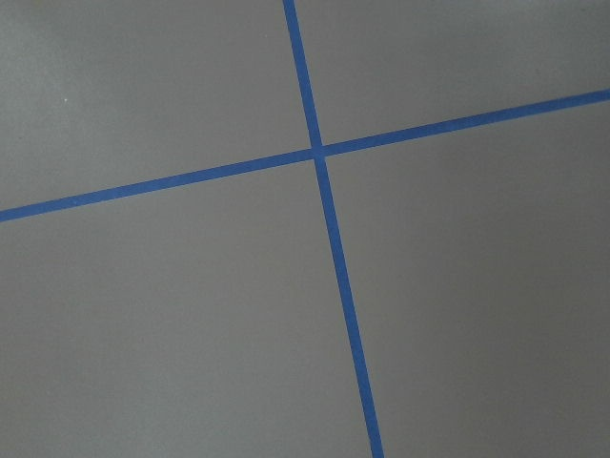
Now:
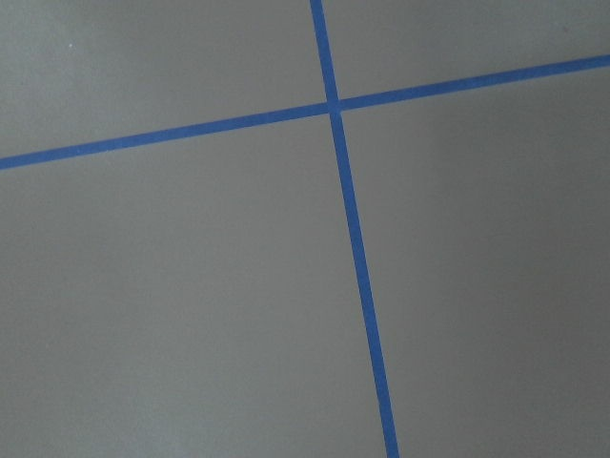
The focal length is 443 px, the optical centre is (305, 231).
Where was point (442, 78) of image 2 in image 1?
[421, 122]
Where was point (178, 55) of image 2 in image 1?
[168, 107]
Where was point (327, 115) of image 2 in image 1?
[312, 161]
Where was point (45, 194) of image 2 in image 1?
[43, 243]
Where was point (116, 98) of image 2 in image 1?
[110, 150]
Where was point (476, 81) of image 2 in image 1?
[453, 124]
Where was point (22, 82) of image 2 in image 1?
[20, 137]
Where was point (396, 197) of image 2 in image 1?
[381, 237]
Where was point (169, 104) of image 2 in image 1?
[160, 154]
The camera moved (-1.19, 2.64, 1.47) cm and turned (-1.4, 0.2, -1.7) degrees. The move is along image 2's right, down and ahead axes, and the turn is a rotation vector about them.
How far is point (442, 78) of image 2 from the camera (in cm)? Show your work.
Same point in image 1: (421, 122)
Lens distortion: small
With the camera's turn undone = (421, 122) rotated by (1.4, -0.2, 1.7) degrees = (423, 114)
Disparity in y = 114 − 78 = 36 px
Pixels from centre = 114 − 231 = -117 px
Depth = (focal length × move down − pixels from centre × move ahead) ÷ disparity = (443 × 2.64 − (-117) × 1.47) ÷ 36 = (1169.52 − (-171.99)) ÷ 36 = 1341.51 ÷ 36 = 37.3 cm
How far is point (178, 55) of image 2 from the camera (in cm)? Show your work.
Same point in image 1: (168, 107)
Lens distortion: small
With the camera's turn undone = (168, 107) rotated by (1.4, -0.2, 1.7) degrees = (169, 91)
Disparity in y = 91 − 55 = 36 px
Pixels from centre = 91 − 231 = -140 px
Depth = (focal length × move down − pixels from centre × move ahead) ÷ disparity = (443 × 2.64 − (-140) × 1.47) ÷ 36 = (1169.52 − (-205.8)) ÷ 36 = 1375.32 ÷ 36 = 38.2 cm
